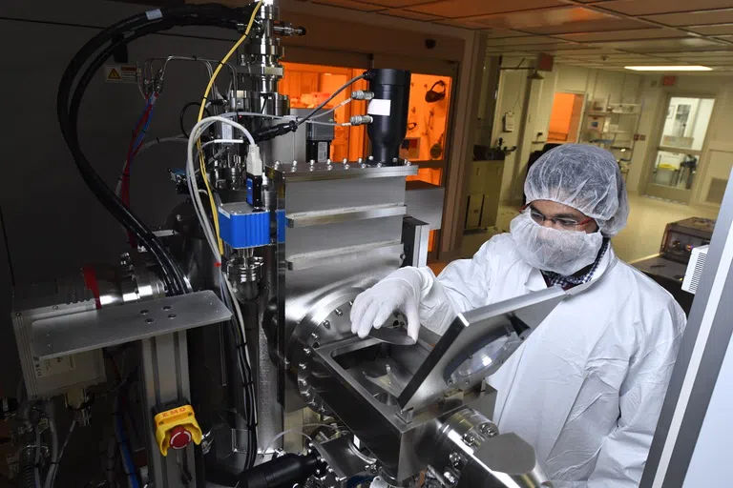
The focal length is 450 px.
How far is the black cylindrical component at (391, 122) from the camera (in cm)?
91.5
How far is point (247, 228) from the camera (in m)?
0.82
